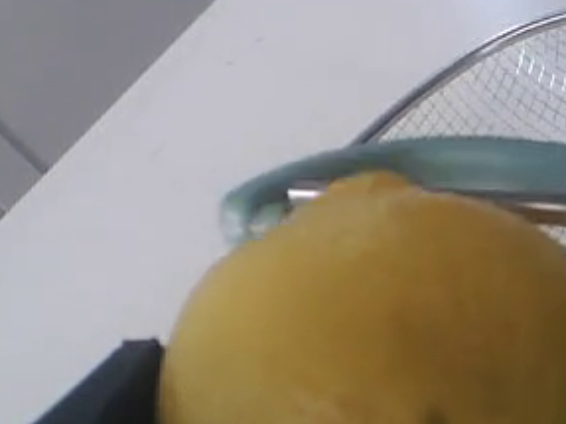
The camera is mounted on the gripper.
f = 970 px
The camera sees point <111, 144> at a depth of 66 cm.
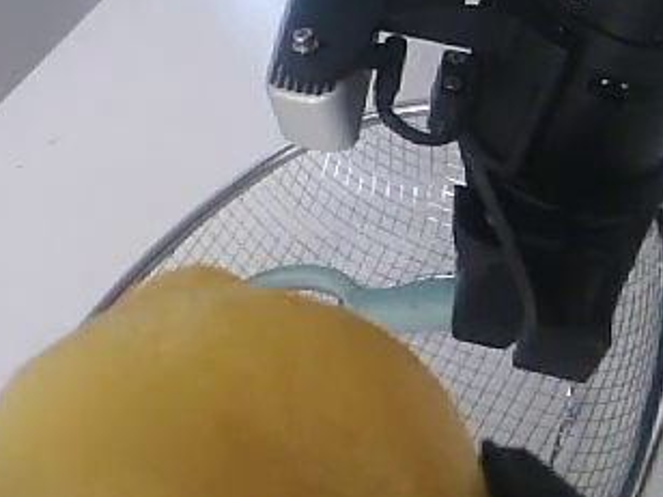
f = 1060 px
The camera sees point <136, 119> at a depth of 63 cm.
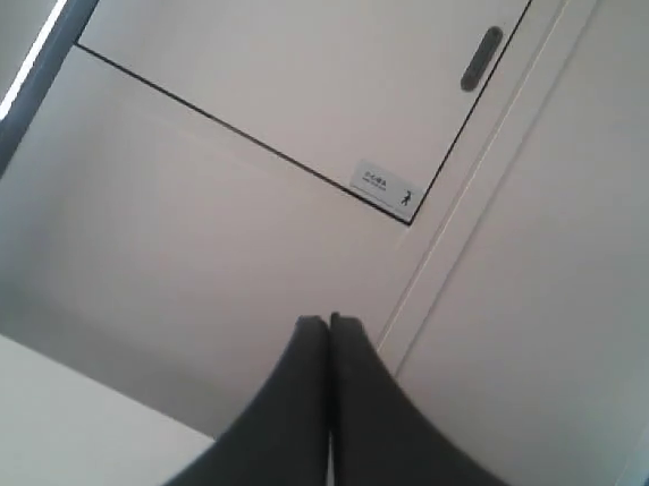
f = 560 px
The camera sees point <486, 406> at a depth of 120 cm.
